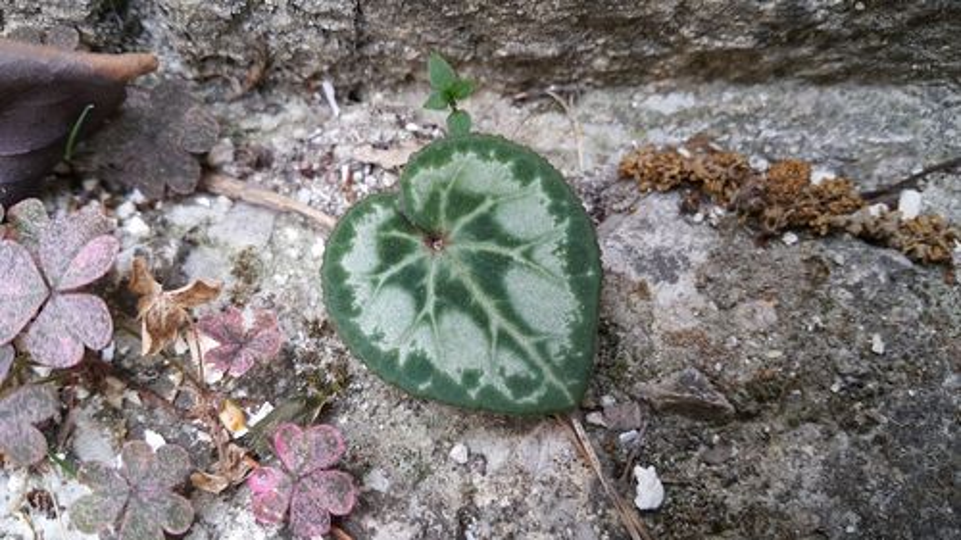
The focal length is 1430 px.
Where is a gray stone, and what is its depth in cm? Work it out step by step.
Location: (687, 396)
Opposite edges: (639, 387), (733, 406)
Size in the image = sqrt((733 - 639)^2 + (406 - 387)^2) = 96 px
Real size ≈ 1.5 cm
Distance = focal length * real size / size in the image = 1430 * 1.5 / 96 = 22.3 cm
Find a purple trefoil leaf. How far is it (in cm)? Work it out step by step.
Location: (135, 494)
Opposite edges: (72, 515), (189, 471)
Size in the image = sqrt((189 - 72)^2 + (515 - 471)^2) = 125 px
Real size ≈ 2.0 cm
Distance = focal length * real size / size in the image = 1430 * 2.0 / 125 = 22.9 cm
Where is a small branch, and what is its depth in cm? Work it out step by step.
Location: (264, 198)
Opposite edges: (204, 177), (335, 221)
Size in the image = sqrt((335 - 204)^2 + (221 - 177)^2) = 138 px
Real size ≈ 2.5 cm
Distance = focal length * real size / size in the image = 1430 * 2.5 / 138 = 25.9 cm
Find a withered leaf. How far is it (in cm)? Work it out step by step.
Location: (156, 141)
Opposite edges: (102, 177), (202, 108)
Size in the image = sqrt((202 - 102)^2 + (177 - 108)^2) = 121 px
Real size ≈ 2.1 cm
Distance = focal length * real size / size in the image = 1430 * 2.1 / 121 = 24.8 cm
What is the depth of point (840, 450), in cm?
22.5
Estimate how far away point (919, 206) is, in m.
0.244
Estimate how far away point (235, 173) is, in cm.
25.6
